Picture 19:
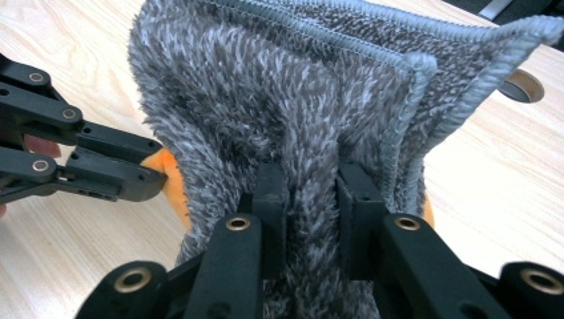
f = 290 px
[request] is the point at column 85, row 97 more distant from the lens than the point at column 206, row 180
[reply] Yes.
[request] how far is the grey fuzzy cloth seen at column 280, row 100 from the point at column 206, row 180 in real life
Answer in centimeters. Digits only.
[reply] 3.3
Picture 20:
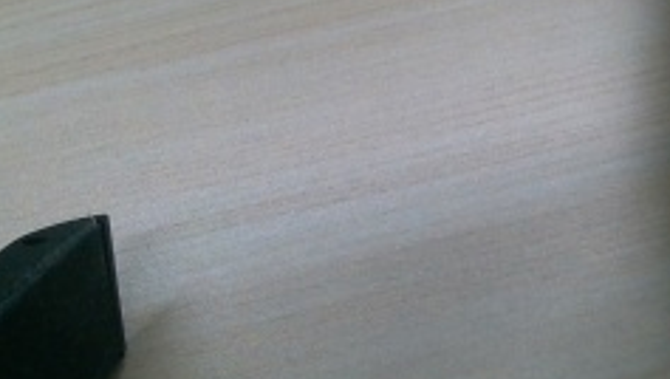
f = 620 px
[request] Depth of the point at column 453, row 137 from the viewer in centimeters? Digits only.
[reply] 11.4
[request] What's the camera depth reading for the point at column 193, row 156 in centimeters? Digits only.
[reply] 11.5
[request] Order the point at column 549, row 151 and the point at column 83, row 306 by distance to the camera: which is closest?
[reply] point at column 83, row 306
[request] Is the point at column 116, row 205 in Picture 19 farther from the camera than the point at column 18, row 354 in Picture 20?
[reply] Yes.
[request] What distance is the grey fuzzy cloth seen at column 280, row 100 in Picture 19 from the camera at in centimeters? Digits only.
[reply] 8.9
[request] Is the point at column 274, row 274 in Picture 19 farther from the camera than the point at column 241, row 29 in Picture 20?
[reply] No.
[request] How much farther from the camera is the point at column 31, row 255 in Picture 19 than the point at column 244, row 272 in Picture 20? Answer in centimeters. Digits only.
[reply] 9.1
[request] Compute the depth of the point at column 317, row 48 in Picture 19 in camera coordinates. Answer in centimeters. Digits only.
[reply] 10.0
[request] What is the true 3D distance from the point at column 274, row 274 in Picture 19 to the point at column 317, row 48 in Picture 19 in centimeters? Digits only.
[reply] 7.4
